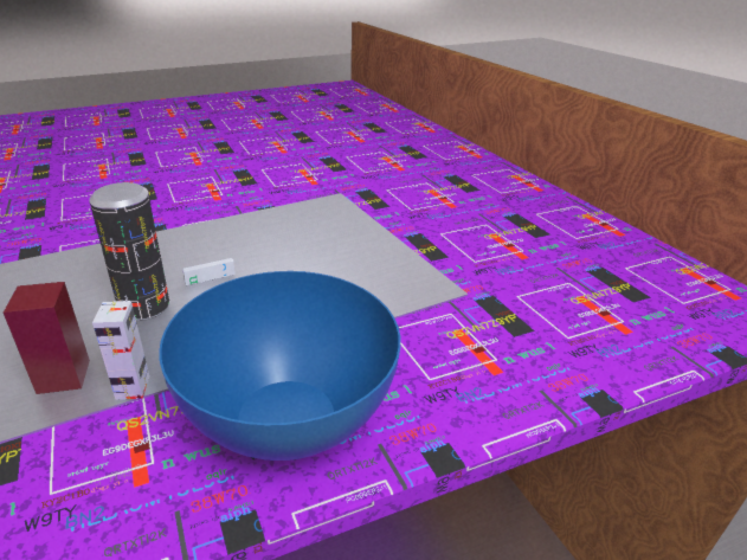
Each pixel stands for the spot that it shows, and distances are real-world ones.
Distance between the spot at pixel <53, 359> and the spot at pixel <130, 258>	114mm
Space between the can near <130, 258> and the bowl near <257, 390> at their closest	111mm
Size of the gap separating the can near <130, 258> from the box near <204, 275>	28mm
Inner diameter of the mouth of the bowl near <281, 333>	171mm
